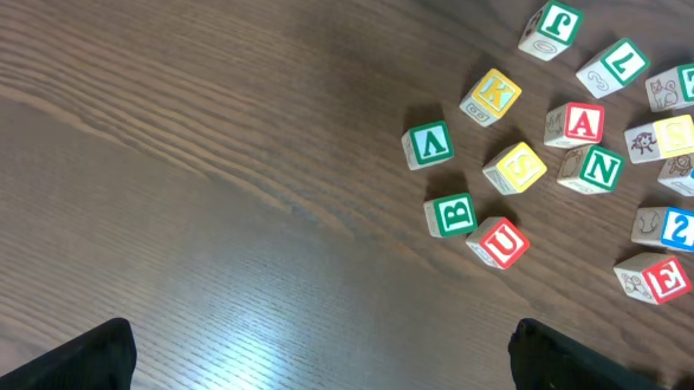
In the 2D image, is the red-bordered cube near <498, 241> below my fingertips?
no
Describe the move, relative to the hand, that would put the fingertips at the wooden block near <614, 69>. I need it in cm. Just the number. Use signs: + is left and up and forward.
[-23.6, 3.7, 25.0]
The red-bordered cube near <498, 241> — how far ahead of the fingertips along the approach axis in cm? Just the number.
18.6
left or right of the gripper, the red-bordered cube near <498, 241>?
right
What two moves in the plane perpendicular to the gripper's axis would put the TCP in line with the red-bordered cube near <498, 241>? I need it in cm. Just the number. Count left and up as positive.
[-14.1, -8.4]
